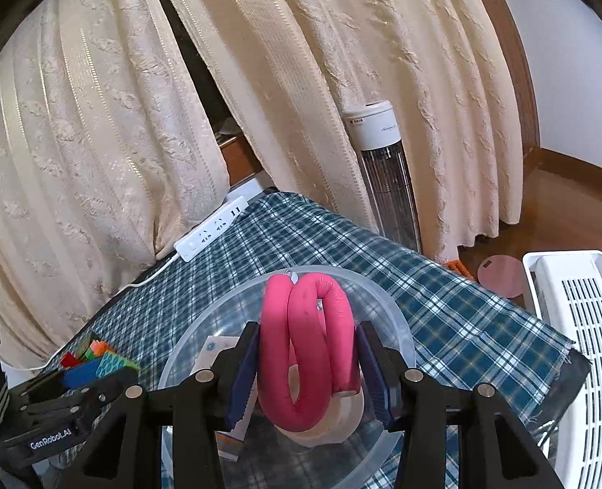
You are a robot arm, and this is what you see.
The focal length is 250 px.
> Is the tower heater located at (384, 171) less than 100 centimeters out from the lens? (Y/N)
Y.
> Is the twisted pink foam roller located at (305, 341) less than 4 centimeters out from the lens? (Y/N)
N.
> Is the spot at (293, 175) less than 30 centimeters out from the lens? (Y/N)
N.
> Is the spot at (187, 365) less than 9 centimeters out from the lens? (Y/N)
N.
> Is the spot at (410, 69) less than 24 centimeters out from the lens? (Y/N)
N.
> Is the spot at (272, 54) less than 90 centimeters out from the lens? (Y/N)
Y.
